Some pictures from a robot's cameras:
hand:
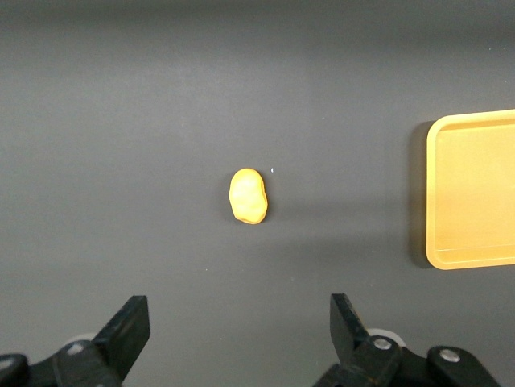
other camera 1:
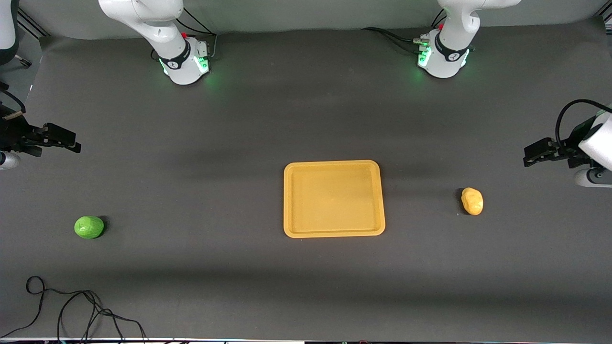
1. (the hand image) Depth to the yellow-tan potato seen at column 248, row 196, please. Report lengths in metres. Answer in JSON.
{"estimate_m": 0.513}
